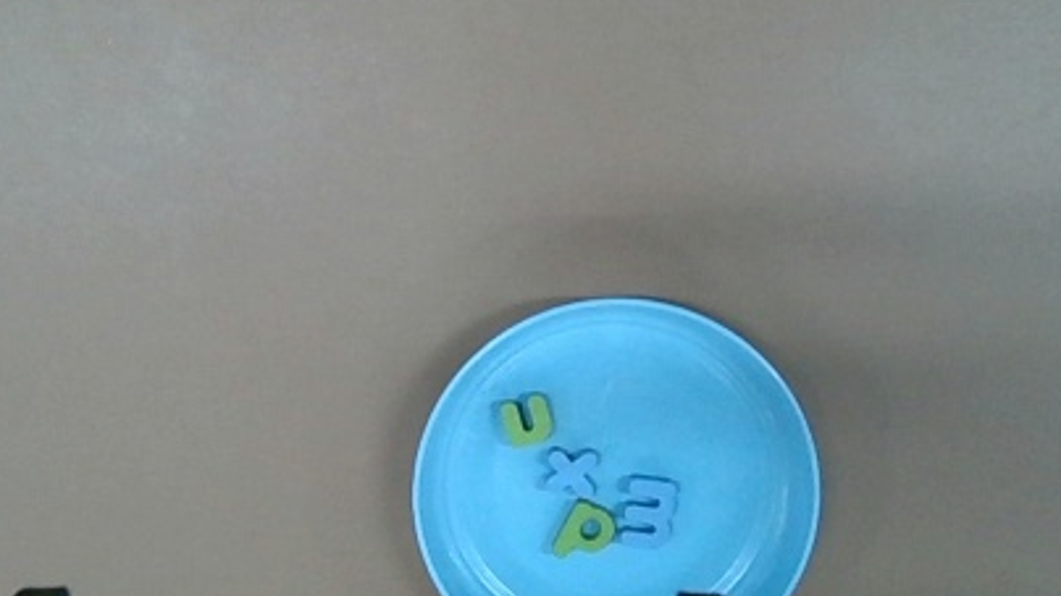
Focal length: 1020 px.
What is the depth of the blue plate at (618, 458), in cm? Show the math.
Actual size: about 19.9 cm
Opposite edges: (437, 586), (790, 395)
Size in the image = sqrt((790 - 437)^2 + (586 - 395)^2) = 401 px
Distance from the camera = focal length * actual size / size in the image = 1020 * 19.9 / 401 = 50.6 cm
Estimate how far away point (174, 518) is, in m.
0.538
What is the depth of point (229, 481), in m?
0.535
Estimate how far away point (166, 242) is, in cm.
52.2
